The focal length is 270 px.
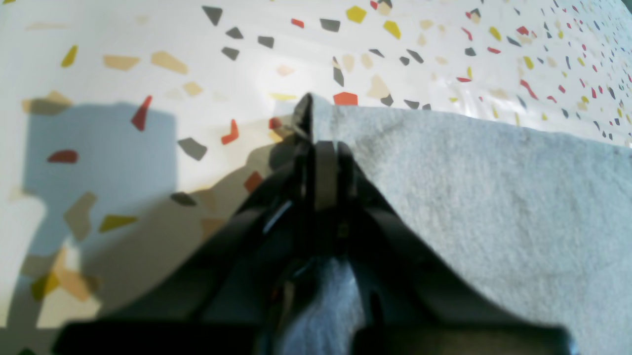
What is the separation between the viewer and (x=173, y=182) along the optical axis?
0.117 meters

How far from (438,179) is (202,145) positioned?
0.137 meters

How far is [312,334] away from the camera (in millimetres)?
114

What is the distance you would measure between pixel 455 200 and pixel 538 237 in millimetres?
77

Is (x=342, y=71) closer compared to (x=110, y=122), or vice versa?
(x=110, y=122)

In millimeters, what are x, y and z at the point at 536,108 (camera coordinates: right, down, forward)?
(194, -65, 240)

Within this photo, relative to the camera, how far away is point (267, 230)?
0.078m

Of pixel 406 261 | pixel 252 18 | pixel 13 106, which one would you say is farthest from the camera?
pixel 252 18

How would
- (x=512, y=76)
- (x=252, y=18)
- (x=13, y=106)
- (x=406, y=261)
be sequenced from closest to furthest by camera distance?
(x=406, y=261)
(x=13, y=106)
(x=252, y=18)
(x=512, y=76)

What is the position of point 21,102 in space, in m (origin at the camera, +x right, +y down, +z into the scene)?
(-0.117, -0.031, 0.103)

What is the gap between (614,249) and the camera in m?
0.219

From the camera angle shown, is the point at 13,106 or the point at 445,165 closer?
the point at 13,106

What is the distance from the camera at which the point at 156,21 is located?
0.427ft

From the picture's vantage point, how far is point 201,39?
137 mm

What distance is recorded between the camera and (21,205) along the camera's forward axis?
0.096 m

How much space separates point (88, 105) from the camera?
0.364ft

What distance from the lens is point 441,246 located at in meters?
0.157

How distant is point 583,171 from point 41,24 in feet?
1.211

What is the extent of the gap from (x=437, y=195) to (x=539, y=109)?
0.164 meters

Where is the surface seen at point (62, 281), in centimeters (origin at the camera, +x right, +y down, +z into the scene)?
(-9.4, 3.7, 9.6)

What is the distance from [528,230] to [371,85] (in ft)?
0.490

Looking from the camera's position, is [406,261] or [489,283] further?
[489,283]

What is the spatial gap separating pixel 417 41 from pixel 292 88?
0.116 meters
